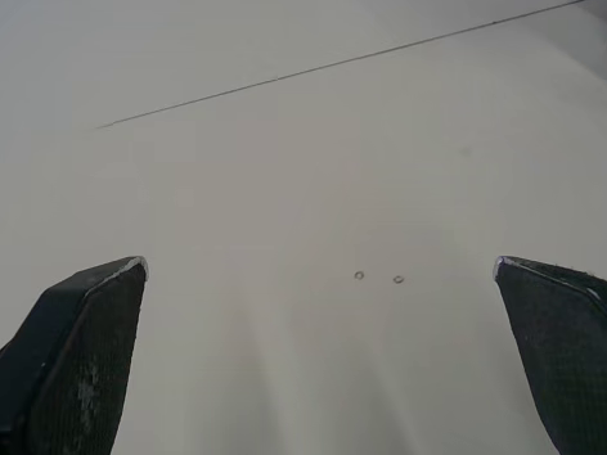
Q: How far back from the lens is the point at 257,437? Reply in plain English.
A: Roughly 14 cm from the viewpoint.
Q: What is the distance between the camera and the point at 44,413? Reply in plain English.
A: Roughly 6 cm.
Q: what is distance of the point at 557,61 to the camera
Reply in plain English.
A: Its depth is about 26 cm.
